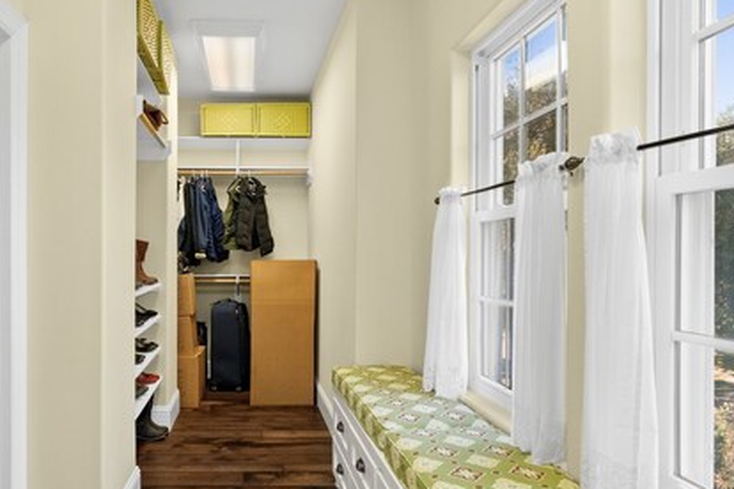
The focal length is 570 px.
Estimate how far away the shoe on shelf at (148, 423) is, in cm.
355.9
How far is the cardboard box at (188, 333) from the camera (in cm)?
435.5
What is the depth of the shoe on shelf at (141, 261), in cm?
334.2
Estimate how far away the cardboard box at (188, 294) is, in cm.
438.7
